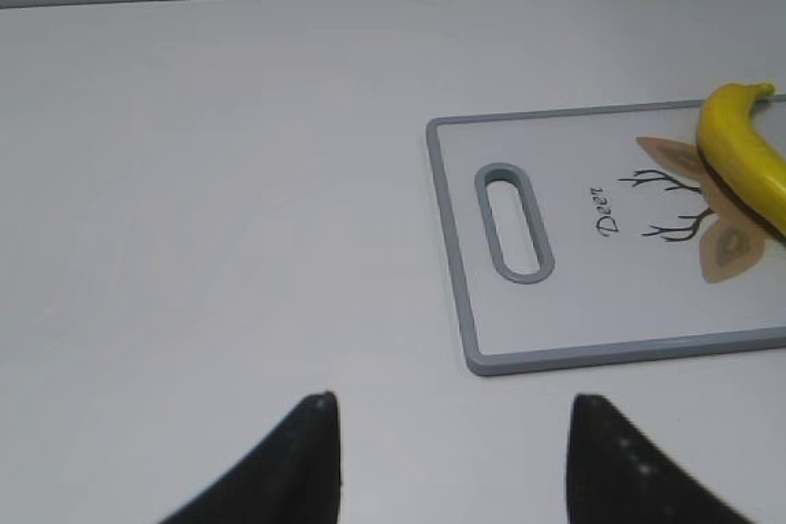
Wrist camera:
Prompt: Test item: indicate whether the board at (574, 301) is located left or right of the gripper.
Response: Hmm, right.

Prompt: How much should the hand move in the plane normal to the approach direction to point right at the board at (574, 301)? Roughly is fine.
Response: Shift 3 in right and 4 in down.

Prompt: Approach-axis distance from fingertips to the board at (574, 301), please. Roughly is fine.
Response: 11 in forward.

